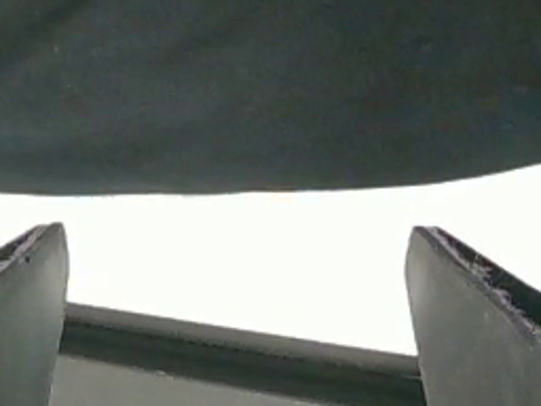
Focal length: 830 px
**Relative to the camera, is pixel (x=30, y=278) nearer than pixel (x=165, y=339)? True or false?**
True

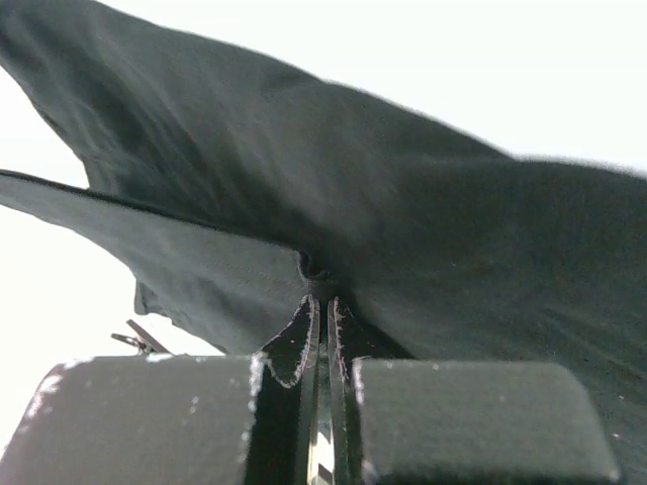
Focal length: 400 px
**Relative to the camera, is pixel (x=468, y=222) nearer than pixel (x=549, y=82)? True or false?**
False

